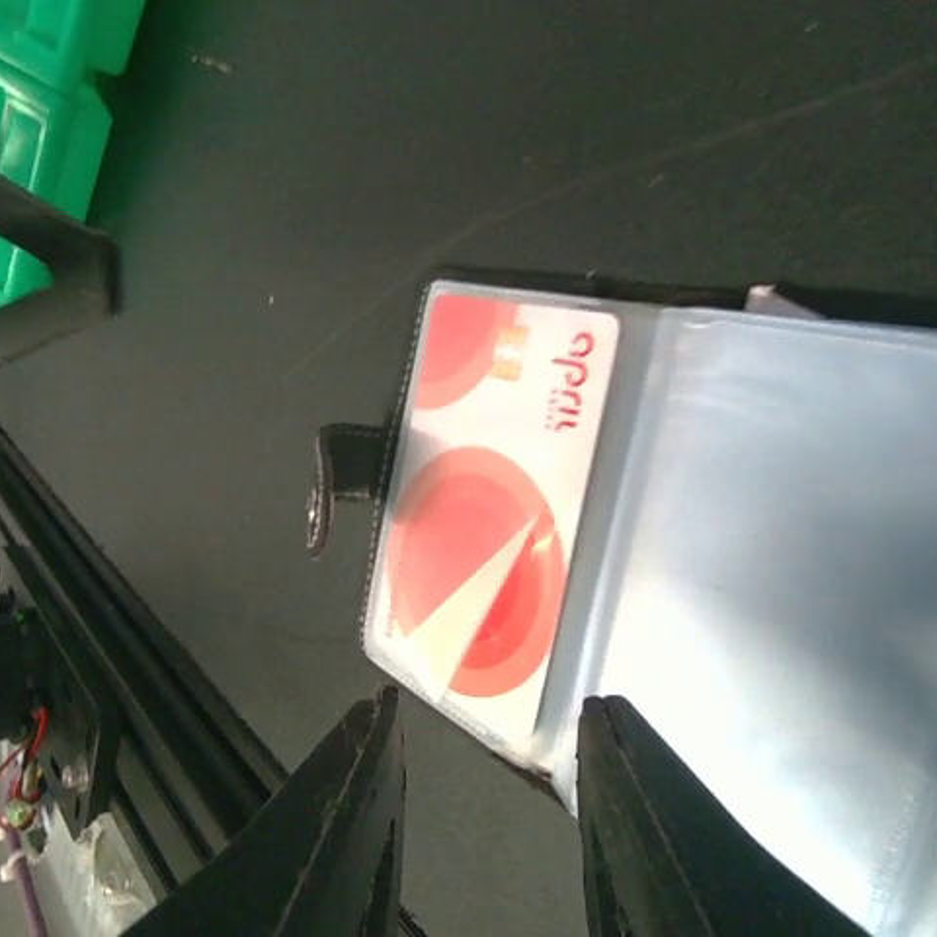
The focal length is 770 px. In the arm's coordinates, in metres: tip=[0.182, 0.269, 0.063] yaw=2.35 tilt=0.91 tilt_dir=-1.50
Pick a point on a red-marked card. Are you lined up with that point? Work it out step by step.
Red-marked card: pixel (512, 375)
Spot straight below the gripper: (685, 685)
Offset right in the picture ~ -0.038 m
Offset up in the picture ~ 0.058 m
Picture right, in the arm's axes = (cos(yaw), sin(yaw)) = (cos(2.35), sin(2.35)) = (-0.703, 0.711)
Picture up, in the arm's axes = (-sin(yaw), cos(yaw)) = (-0.711, -0.703)
Move = offset right * picture right + offset up * picture up = -0.038 * (-0.703, 0.711) + 0.058 * (-0.711, -0.703) = (-0.015, -0.068) m
Target = tip + move = (0.182, 0.269) + (-0.015, -0.068) = (0.167, 0.201) m
Length of the move = sqrt((-0.015)**2 + (-0.068)**2) = 0.070 m
Lined up (within 0.02 m)? 0.070 >= 0.02, so no
